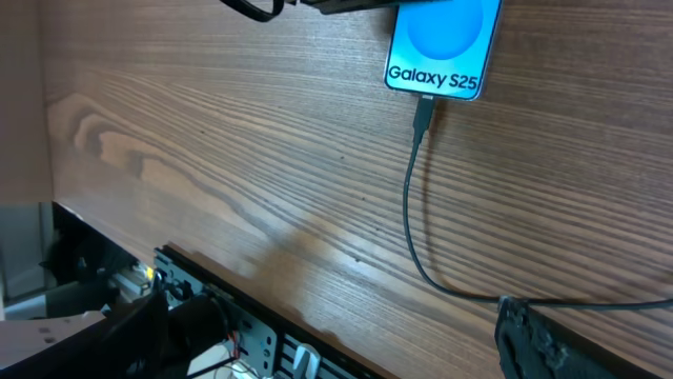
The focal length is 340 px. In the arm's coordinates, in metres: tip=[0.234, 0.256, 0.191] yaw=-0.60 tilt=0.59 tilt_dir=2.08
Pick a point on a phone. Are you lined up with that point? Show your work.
Phone: pixel (445, 30)
Spot straight below the gripper: (468, 195)
Gap right in the picture ≈ -0.022 m
Gap up in the picture ≈ 0.123 m
Picture right, in the arm's axes = (cos(yaw), sin(yaw)) = (cos(-0.60), sin(-0.60)) = (0.825, -0.565)
Picture up, in the arm's axes = (-sin(yaw), cos(yaw)) = (0.565, 0.825)
Move = gap right × picture right + gap up × picture up = -0.022 × (0.825, -0.565) + 0.123 × (0.565, 0.825) = (0.051, 0.114) m
Goal = tip + move = (0.234, 0.256) + (0.051, 0.114) = (0.285, 0.370) m
Distance to move = √(0.051² + 0.114²) = 0.125 m
Lined up (within 0.02 m)? 0.125 ≥ 0.02, so no
